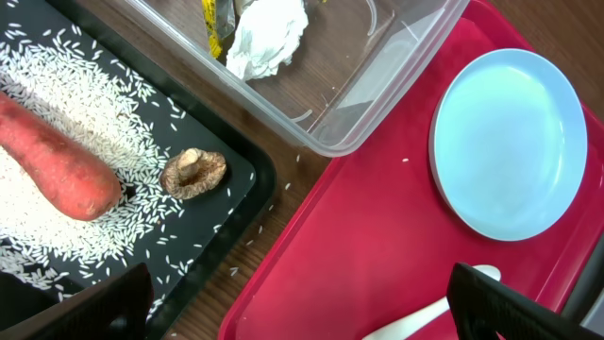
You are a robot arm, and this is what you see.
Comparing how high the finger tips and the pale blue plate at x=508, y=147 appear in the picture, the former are lower.
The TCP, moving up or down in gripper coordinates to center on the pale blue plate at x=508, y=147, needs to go 1.8 inches down.
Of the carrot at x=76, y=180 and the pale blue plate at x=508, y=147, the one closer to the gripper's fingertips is the carrot.
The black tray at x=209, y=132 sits 6.9 inches from the gripper's fingertips.
